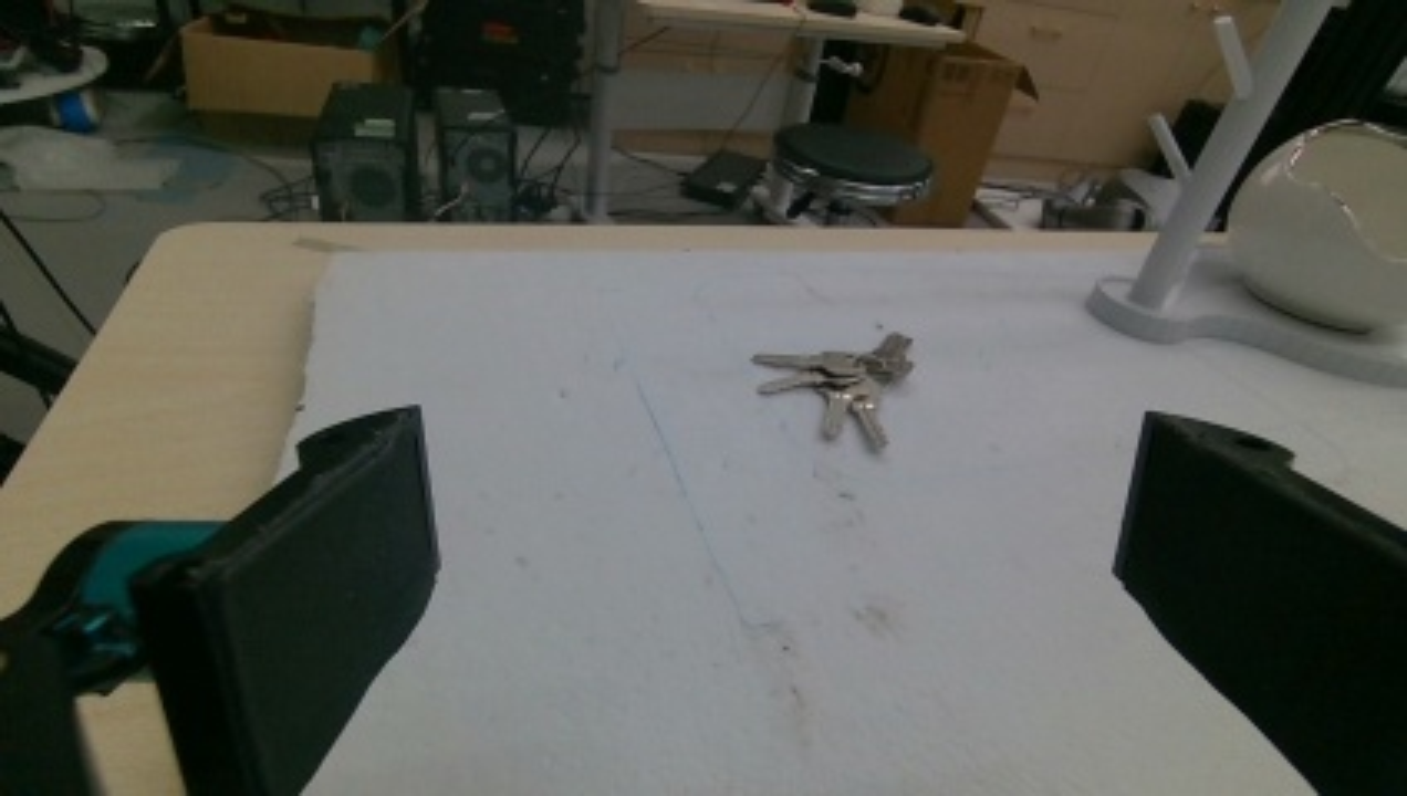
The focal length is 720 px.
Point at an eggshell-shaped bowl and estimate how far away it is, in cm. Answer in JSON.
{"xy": [1315, 223], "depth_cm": 41.7}
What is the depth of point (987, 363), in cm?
37.5
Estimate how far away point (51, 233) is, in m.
1.58
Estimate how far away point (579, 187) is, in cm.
205.0
